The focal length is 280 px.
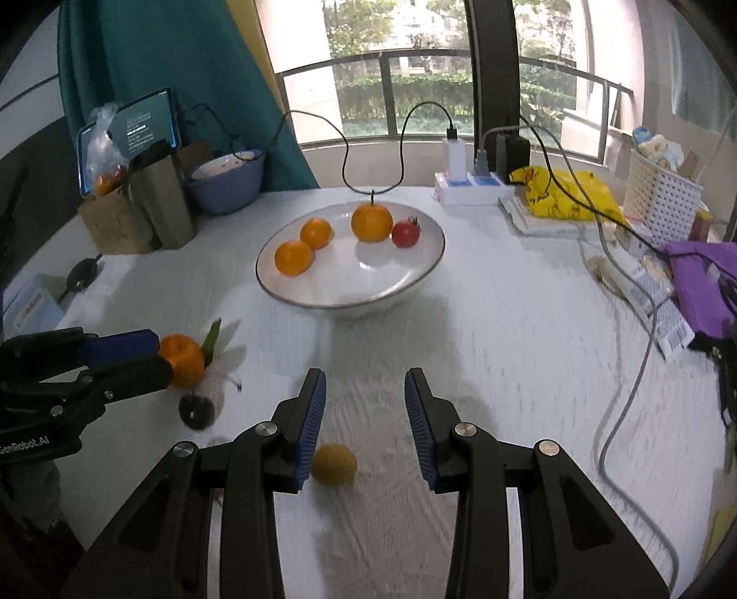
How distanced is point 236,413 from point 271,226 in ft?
0.893

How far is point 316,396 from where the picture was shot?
0.100 metres

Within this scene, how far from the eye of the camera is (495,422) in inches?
5.70

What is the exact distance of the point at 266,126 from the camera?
1.220ft

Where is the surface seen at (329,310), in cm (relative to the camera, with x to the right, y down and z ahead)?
(-2.5, 0.7, 19.9)

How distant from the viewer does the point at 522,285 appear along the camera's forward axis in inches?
8.77

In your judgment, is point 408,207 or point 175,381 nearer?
point 175,381

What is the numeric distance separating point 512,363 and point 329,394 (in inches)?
4.94

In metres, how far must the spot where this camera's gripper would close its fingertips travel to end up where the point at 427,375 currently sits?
0.064

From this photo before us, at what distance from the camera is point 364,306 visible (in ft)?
0.641

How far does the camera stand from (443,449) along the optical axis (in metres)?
0.072

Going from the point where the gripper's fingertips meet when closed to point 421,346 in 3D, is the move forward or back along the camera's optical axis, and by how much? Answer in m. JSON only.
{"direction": "forward", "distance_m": 0.067}

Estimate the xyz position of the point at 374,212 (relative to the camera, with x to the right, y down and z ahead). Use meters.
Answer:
(0.009, -0.088, 0.275)

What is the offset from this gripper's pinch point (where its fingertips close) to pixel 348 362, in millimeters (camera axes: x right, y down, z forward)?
(-13, 7, 65)

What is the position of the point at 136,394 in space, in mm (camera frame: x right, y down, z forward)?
(-113, 46, 100)

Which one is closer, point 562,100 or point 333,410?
point 333,410

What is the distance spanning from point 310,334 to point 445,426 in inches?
6.06

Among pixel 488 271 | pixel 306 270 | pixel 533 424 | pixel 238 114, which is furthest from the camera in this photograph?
pixel 238 114

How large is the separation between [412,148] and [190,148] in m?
1.534

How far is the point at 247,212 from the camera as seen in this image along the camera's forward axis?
1.393ft

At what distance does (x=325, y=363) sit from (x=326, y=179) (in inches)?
78.07

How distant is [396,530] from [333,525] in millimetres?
33

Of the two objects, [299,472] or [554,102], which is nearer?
[299,472]

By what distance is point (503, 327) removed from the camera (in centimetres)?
19.5

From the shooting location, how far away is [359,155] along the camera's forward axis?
174.1 centimetres

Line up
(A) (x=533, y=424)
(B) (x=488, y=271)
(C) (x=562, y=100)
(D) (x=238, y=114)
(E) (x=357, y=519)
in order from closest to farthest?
(E) (x=357, y=519), (A) (x=533, y=424), (B) (x=488, y=271), (D) (x=238, y=114), (C) (x=562, y=100)

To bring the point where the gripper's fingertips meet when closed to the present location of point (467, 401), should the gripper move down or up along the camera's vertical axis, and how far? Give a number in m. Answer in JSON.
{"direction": "down", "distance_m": 0.025}
